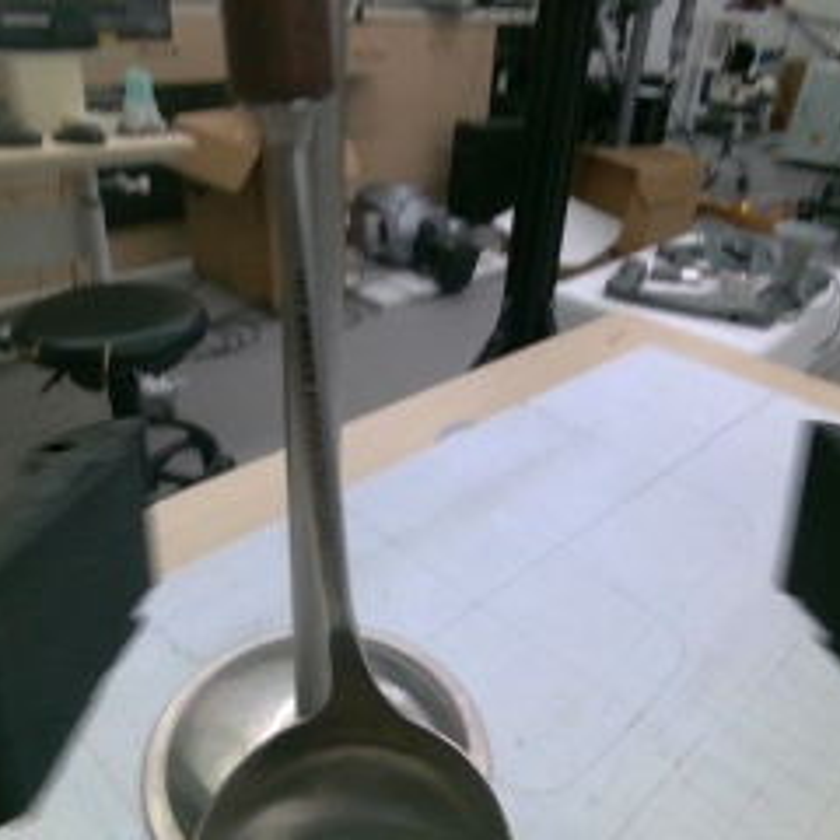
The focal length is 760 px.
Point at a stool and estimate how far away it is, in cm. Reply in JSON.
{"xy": [106, 334], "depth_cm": 119.6}
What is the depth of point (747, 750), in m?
0.346
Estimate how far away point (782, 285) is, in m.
2.270
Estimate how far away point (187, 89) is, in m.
2.676
